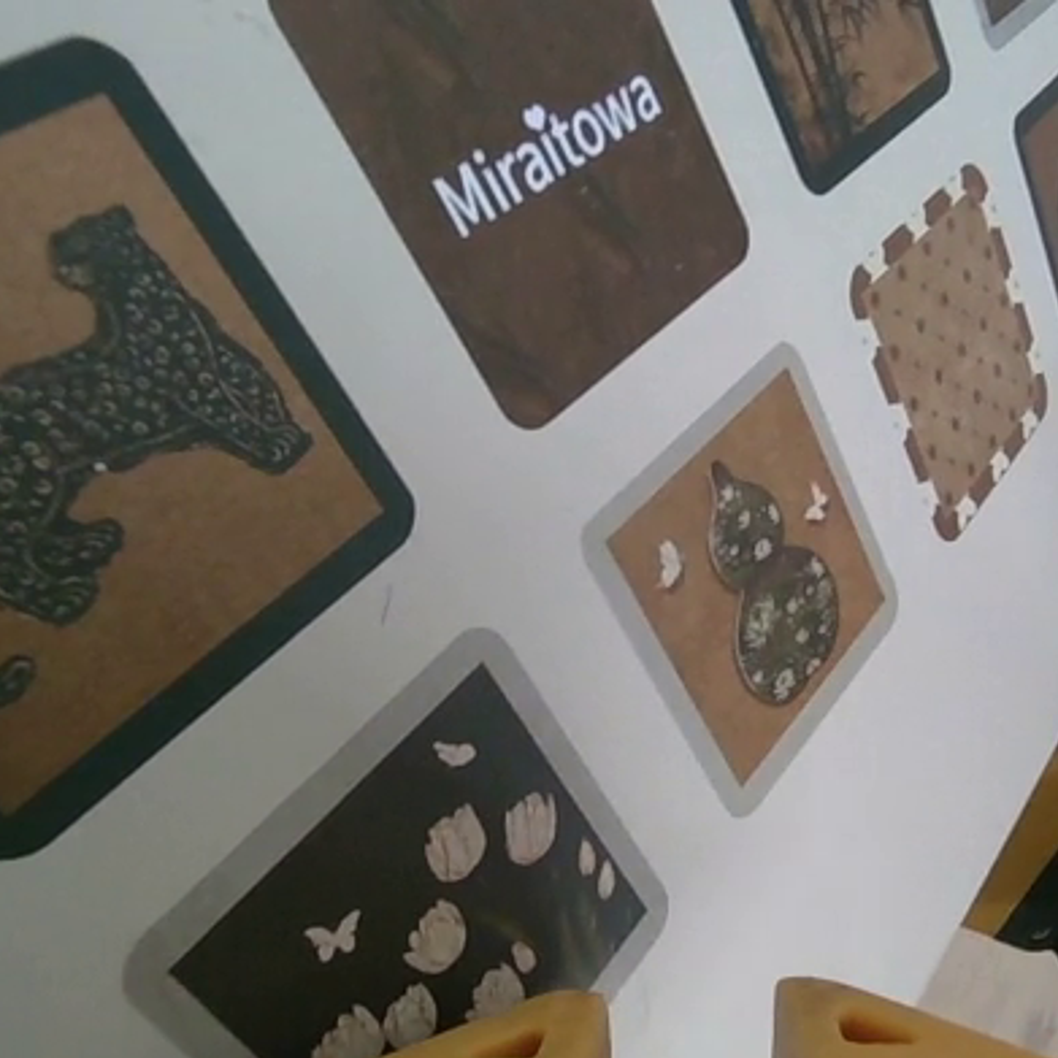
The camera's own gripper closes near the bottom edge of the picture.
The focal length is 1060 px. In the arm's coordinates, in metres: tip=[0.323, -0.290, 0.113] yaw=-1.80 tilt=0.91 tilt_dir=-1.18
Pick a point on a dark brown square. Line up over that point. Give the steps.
Dark brown square: at (531, 147)
Going straight down, the gripper lands at: (611, 1004)
Gap right in the picture ≈ -0.014 m
Gap up in the picture ≈ 0.076 m
Picture right, in the arm's axes = (cos(yaw), sin(yaw)) = (cos(-1.80), sin(-1.80)) = (-0.227, -0.974)
Picture up, in the arm's axes = (-sin(yaw), cos(yaw)) = (0.974, -0.227)
Move = gap right × picture right + gap up × picture up = -0.014 × (-0.227, -0.974) + 0.076 × (0.974, -0.227) = (0.077, -0.004) m
New position = tip + move = (0.323, -0.290) + (0.077, -0.004) = (0.400, -0.294) m
Distance to move = √(0.077² + (-0.004)²) = 0.077 m
Lined up before the move (within 0.02 m)? 0.077 ≥ 0.02, so no
